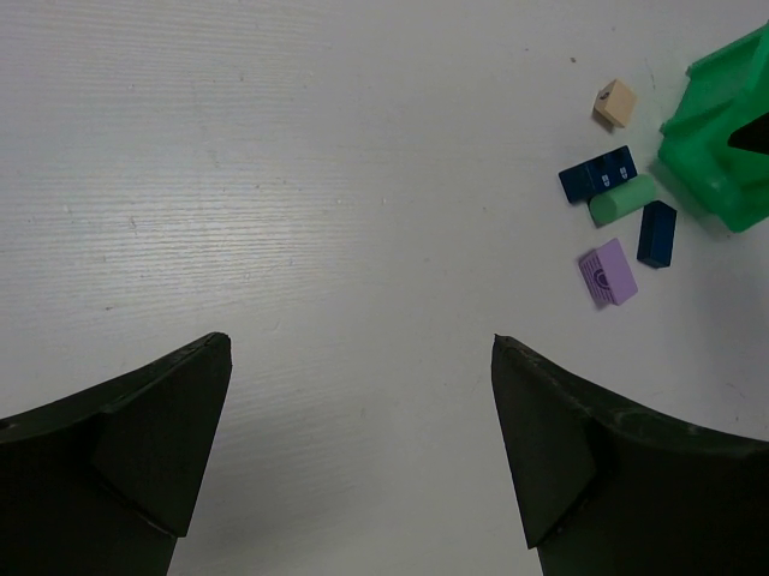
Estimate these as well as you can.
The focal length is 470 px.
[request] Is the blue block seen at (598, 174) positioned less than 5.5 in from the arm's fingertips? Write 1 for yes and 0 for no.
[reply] 0
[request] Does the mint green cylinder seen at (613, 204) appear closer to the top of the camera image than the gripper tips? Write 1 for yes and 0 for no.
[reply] 1.
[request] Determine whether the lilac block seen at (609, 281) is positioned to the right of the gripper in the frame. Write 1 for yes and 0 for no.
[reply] 1
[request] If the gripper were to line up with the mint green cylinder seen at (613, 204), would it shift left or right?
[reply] Confirmed: right.
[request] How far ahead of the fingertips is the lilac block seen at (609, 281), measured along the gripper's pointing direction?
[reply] Approx. 18.1 cm.
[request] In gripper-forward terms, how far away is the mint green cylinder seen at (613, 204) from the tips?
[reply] About 23.7 cm, forward only.
